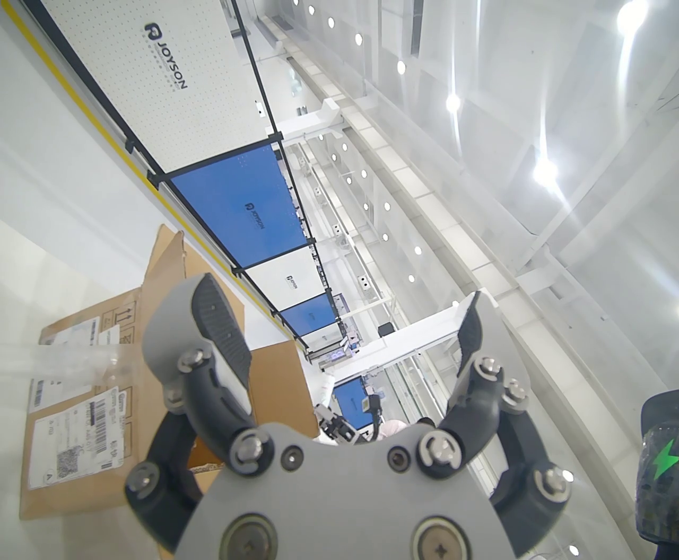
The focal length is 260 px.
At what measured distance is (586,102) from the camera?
5.29 metres

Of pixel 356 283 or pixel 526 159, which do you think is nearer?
pixel 526 159

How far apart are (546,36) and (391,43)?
581.7 cm

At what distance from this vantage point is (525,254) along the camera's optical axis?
27.386 feet

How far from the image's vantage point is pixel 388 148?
1097.4cm

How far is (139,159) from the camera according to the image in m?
2.01

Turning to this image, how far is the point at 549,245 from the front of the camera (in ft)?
25.30

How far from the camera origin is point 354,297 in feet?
34.54

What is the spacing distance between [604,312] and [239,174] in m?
9.37

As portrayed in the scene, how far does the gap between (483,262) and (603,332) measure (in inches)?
152.65

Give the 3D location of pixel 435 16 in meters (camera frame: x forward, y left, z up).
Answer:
(7.541, -2.834, 8.478)

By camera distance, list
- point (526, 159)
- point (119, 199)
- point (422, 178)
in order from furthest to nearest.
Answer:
point (422, 178), point (526, 159), point (119, 199)

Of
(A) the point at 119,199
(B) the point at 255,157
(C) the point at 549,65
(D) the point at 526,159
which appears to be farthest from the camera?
(D) the point at 526,159

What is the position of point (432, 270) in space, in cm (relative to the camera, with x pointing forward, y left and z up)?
(1041.7, -353.8, 40.0)

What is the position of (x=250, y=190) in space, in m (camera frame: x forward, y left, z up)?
(2.570, 0.984, 0.917)

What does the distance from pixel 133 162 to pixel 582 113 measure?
8675mm

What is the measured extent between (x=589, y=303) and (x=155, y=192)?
10.04 meters

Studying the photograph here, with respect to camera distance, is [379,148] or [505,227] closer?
[505,227]

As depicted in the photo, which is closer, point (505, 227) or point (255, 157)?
point (255, 157)

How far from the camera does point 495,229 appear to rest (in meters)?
8.94

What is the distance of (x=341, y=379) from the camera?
8.26 m

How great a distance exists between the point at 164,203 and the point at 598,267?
9446mm

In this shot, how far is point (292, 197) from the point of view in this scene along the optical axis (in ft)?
9.21
